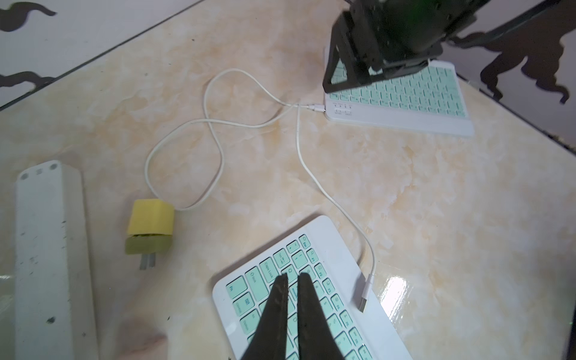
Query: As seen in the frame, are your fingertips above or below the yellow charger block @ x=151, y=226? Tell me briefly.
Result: In the frame, the fingertips are below the yellow charger block @ x=151, y=226.
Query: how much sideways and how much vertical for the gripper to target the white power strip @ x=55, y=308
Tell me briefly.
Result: I'd say 20.3 centimeters to the left and 8.8 centimeters down.
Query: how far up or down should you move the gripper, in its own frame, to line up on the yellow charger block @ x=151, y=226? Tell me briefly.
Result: Shift 4.1 centimeters down.
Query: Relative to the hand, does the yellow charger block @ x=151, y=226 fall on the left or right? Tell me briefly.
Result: The yellow charger block @ x=151, y=226? left.
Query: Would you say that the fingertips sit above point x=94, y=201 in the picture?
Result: No.
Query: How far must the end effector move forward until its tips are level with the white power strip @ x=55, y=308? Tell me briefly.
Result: It's 4.4 centimeters.
